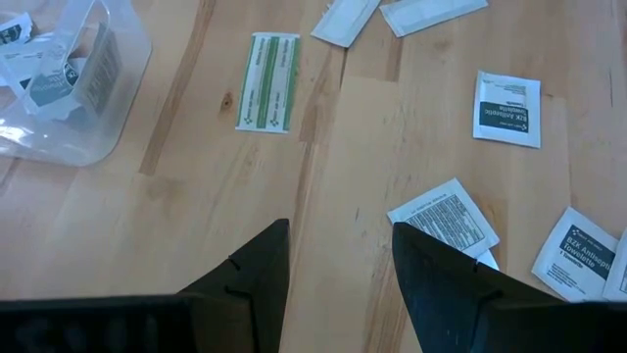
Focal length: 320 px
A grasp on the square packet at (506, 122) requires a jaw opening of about five centimetres.
